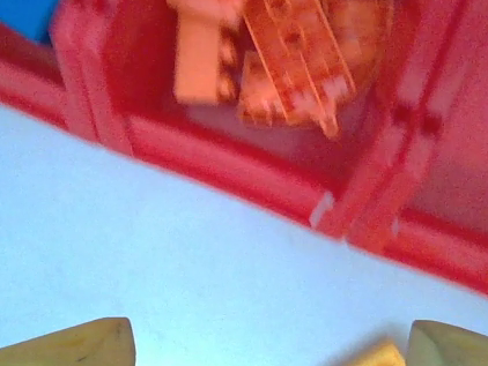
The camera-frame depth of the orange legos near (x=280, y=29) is 190 millimetres.
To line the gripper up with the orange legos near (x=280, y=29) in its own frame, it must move 43 millimetres up.
